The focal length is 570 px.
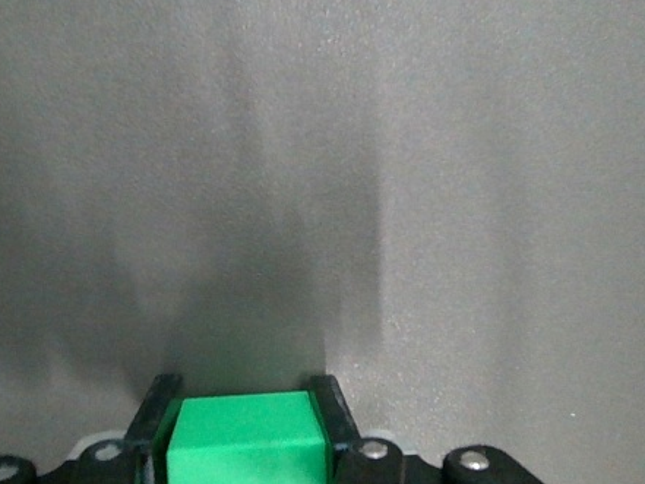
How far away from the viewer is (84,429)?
15.8 centimetres

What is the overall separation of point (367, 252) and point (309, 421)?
0.158ft

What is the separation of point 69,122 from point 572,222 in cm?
14.2

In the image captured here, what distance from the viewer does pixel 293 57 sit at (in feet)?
0.482

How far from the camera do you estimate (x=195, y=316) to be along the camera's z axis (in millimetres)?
157

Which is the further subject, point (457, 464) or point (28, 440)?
point (28, 440)

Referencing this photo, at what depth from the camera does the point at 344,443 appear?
125mm

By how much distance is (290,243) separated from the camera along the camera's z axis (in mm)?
156

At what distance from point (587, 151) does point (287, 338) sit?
10.0 cm

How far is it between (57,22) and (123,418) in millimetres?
109

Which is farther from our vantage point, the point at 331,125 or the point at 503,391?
the point at 503,391

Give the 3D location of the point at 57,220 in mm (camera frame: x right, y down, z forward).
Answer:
(-70, -6, 146)

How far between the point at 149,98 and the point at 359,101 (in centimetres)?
5.5

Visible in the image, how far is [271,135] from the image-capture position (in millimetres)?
150

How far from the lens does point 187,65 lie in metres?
0.143

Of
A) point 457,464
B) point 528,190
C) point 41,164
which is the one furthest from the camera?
point 528,190

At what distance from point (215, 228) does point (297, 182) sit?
0.026 meters

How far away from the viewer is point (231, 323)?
0.520 feet

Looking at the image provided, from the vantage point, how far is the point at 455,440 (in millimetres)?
177

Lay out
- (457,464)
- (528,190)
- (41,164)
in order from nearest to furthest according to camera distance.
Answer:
(457,464)
(41,164)
(528,190)

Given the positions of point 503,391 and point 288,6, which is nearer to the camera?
point 288,6

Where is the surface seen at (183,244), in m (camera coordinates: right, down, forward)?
(-0.038, 0.001, 0.152)

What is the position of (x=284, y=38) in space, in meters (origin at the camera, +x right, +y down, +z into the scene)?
(-0.010, -0.053, 0.145)
